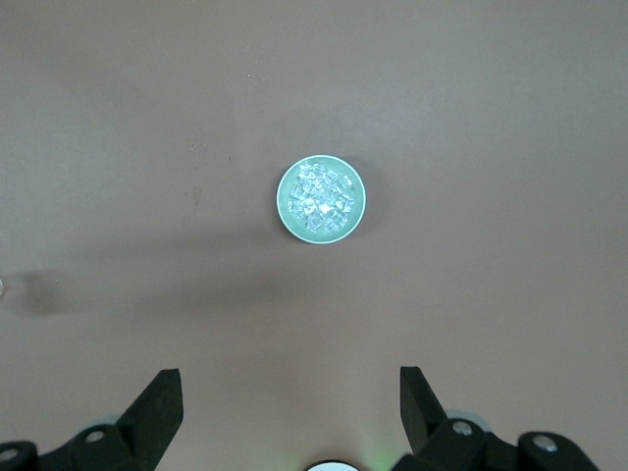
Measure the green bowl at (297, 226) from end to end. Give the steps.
True size ≈ 13.7 cm
Edges: (321, 155), (321, 243)
Apparent size = 243 − 155 = 88 px
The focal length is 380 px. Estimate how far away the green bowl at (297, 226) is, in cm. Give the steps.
Distance from the camera = focal length × true size ÷ apparent size = 380 × 13.7 ÷ 88 = 59.2 cm
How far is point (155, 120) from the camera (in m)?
0.604
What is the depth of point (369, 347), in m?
0.675
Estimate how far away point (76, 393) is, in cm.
69.4
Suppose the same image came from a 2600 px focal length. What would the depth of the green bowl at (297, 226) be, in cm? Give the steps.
Distance from the camera = focal length × true size ÷ apparent size = 2600 × 13.7 ÷ 88 = 404.8 cm
